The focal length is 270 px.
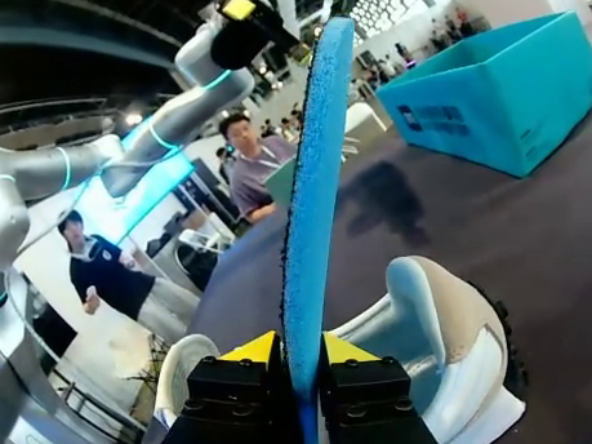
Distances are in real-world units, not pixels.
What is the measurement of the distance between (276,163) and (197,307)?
3.842 feet

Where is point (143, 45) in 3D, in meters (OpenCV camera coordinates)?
(-3.436, -4.016, 4.475)

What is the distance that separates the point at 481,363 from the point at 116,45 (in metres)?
6.456

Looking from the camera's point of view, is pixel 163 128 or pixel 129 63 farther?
pixel 129 63

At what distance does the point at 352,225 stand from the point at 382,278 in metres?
0.164

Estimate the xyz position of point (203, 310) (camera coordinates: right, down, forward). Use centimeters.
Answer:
(-22.3, 20.9, 59.9)

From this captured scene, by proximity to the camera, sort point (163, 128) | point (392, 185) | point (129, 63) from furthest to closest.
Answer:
1. point (129, 63)
2. point (163, 128)
3. point (392, 185)

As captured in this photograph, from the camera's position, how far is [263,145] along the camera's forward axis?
1669 mm

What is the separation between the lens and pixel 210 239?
11.986ft

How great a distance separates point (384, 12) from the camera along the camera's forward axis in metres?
5.216

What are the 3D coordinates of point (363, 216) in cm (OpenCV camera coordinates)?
(11.1, -1.0, 44.1)

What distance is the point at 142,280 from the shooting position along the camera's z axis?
5.612 feet

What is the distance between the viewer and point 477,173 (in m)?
0.301

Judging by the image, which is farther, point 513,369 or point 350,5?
point 350,5

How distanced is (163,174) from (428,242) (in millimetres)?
2256

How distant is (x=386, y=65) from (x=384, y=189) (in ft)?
23.512

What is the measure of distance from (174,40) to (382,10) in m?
5.280

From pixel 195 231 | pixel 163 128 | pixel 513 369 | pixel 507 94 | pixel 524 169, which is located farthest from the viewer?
pixel 195 231

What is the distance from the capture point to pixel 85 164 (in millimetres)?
498

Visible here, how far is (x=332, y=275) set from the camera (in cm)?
36.2

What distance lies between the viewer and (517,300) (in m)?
0.148

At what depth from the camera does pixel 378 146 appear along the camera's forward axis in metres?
0.702

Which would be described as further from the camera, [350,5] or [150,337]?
[350,5]
